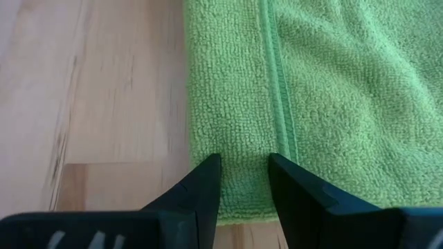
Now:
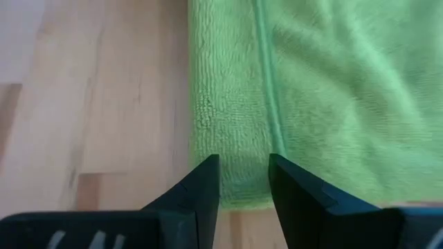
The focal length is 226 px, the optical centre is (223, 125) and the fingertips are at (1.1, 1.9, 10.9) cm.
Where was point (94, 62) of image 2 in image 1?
[80, 42]
